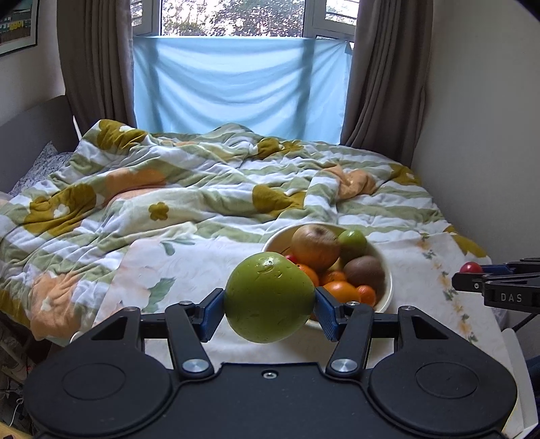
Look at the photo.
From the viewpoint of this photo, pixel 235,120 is 1390 mm away.
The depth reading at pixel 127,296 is 314 mm.
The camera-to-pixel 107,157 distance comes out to 851 mm.
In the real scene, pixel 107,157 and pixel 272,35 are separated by 1076 mm, point to point.
